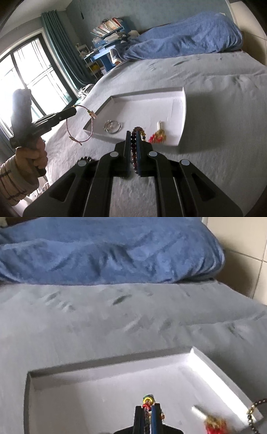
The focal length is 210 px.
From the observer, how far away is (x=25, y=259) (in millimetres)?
847

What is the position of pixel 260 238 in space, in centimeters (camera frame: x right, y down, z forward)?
(93.4, -70.5, 133.9)

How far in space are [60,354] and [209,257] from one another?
88.8cm

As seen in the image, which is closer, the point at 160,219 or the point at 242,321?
the point at 242,321

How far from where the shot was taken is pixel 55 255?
2.940ft

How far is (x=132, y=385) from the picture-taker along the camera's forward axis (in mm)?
327

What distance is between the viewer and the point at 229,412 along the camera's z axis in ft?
0.929

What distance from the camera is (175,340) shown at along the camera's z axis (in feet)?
1.597

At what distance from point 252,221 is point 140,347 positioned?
5.197ft

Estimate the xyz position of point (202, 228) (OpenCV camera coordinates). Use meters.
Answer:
(0.372, -0.560, 1.073)

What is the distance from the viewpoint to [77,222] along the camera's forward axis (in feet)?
3.489

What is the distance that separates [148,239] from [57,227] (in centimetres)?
49.5

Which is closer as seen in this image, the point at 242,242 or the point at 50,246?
the point at 50,246

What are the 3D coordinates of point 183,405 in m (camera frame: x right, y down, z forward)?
(0.074, 0.117, 0.295)

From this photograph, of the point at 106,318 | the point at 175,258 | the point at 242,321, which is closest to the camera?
the point at 106,318

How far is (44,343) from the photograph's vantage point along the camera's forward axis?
16.87 inches

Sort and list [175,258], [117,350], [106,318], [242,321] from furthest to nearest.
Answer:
[175,258] > [242,321] > [106,318] > [117,350]

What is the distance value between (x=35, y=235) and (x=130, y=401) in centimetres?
108.5

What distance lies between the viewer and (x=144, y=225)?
109.4cm

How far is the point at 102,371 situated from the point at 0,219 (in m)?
1.532

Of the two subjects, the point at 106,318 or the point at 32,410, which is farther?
the point at 106,318

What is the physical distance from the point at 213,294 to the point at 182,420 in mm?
726

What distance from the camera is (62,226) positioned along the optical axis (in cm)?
104.0
